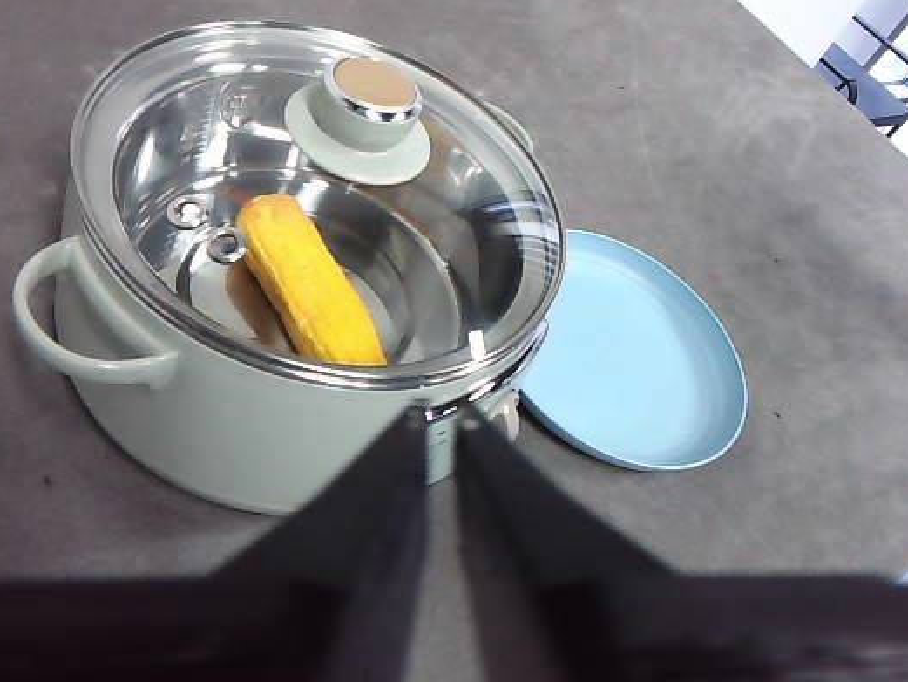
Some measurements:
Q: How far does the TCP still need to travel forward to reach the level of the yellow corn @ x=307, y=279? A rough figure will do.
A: Approximately 26 cm
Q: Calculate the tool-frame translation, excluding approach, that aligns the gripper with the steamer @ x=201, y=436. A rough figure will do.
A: Left by 10 cm; down by 12 cm
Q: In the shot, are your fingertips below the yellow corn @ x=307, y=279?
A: Yes
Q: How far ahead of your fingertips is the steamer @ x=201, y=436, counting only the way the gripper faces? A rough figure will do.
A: Approximately 18 cm
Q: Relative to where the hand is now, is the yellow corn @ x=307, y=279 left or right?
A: Left
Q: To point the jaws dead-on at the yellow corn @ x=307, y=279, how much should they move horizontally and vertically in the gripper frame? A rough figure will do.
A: Left by 7 cm; down by 8 cm
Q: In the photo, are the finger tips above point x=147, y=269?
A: No
